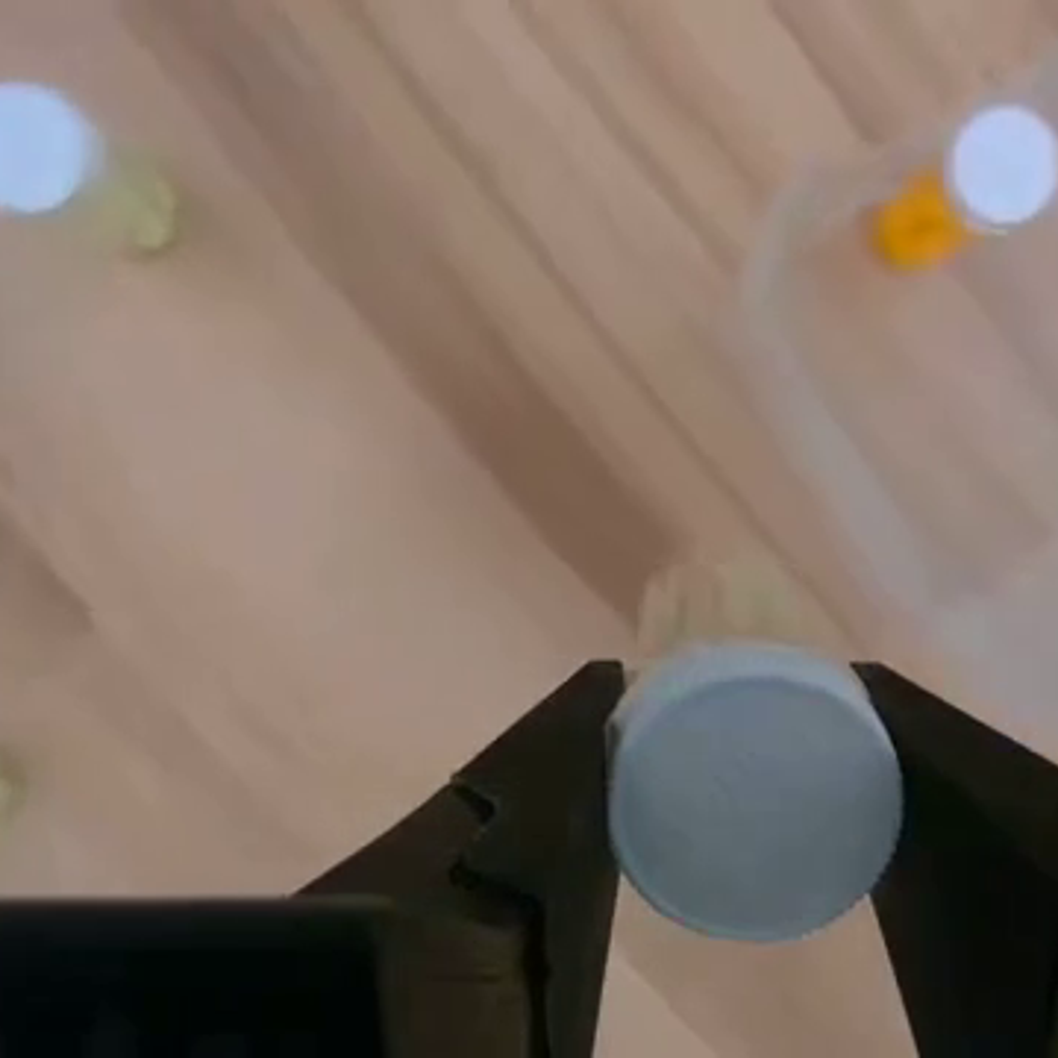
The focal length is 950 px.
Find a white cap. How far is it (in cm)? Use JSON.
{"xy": [756, 777], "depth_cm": 8.3}
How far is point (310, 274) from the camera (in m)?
0.261
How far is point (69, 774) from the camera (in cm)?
26.8
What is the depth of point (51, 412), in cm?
25.7
